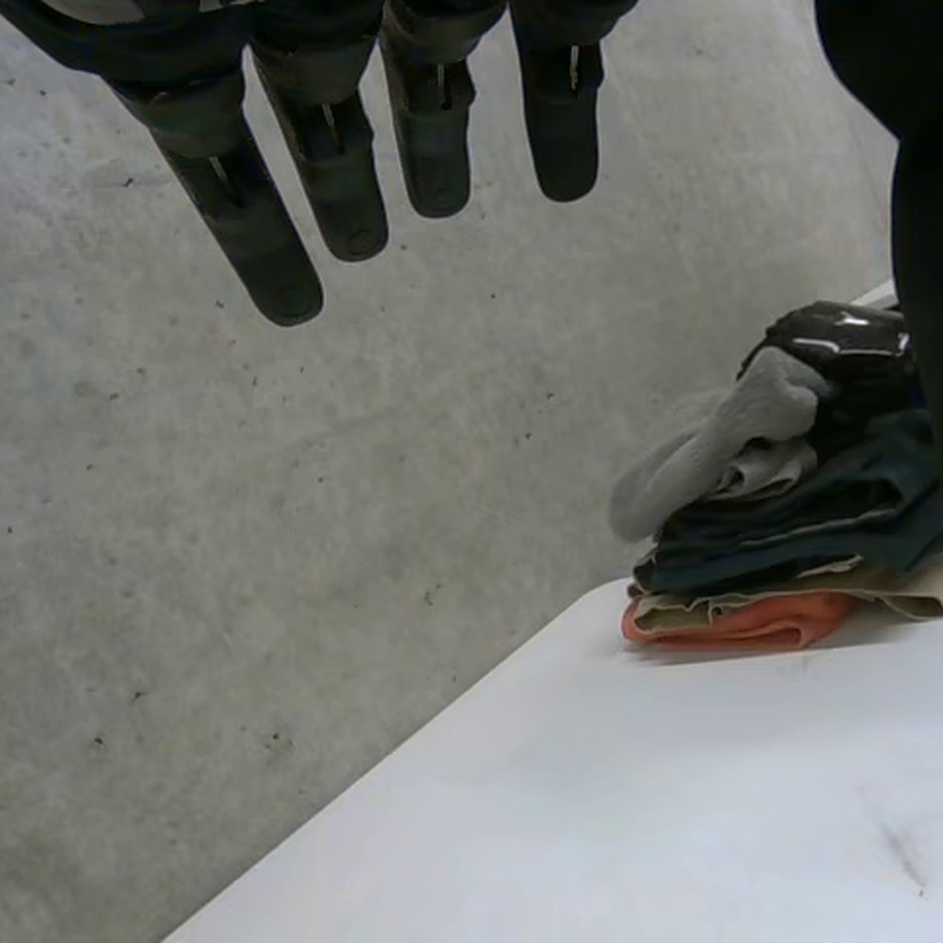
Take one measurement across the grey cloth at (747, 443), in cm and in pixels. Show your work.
Physical size ~ 18.8 cm
Edge pixels: (643, 538), (821, 377)
Size in the image = sqrt((821 - 643)**2 + (538 - 377)**2) = 240 px
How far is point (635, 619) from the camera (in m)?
0.66
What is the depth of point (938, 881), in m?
0.33
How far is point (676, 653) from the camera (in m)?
0.66
